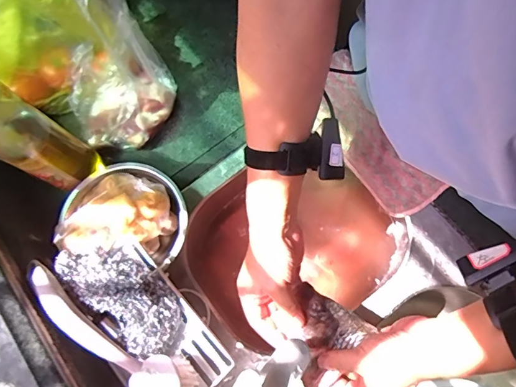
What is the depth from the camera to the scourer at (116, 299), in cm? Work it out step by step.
Opposite edges: (63, 251), (172, 355)
Actual size across the view ≈ 17.2 cm
Apparent size = √((172 - 63)² + (355 - 251)²) = 151 px
Focal length ≈ 400 px
Distance from the camera = focal length × actual size / apparent size = 400 × 17.2 / 151 = 45.6 cm
